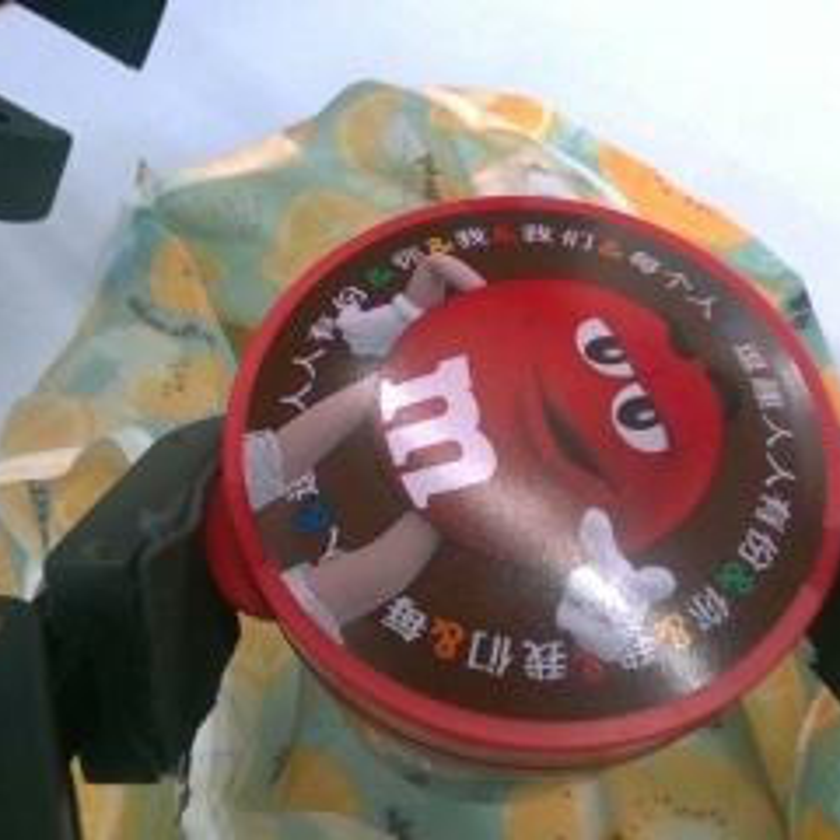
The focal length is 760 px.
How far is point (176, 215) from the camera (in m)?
0.24
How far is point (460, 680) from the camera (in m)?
0.07
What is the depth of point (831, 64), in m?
0.32
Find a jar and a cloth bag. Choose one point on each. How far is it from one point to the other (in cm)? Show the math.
Jar: pixel (526, 474), depth ≈ 7.6 cm
Cloth bag: pixel (281, 225), depth ≈ 23.6 cm
Offset across the image ≈ 8.8 cm
Depth offset = 23.6 − 7.6 = 16.0 cm
Distance = √(offset across the image² + depth offset²) = √(8.8² + 16.0²) = 18.3 cm
